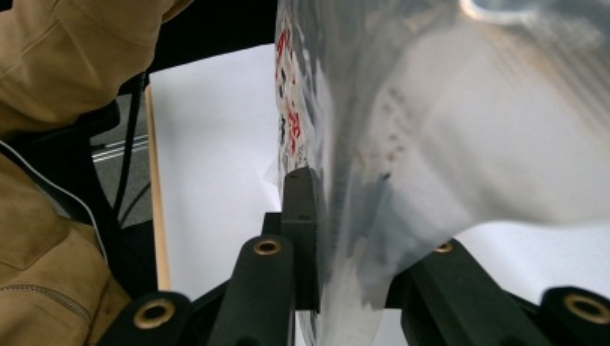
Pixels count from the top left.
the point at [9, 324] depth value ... 22 cm
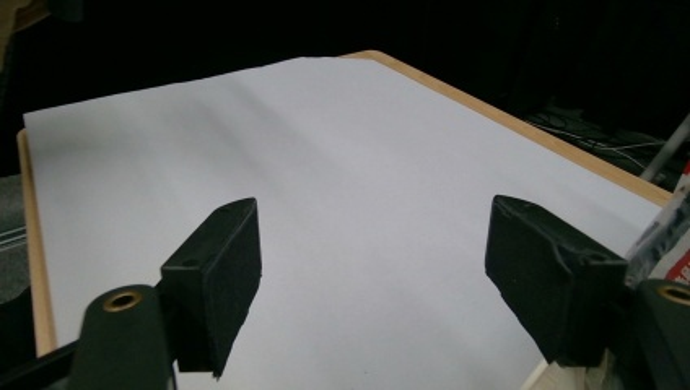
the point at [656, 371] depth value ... 5 cm
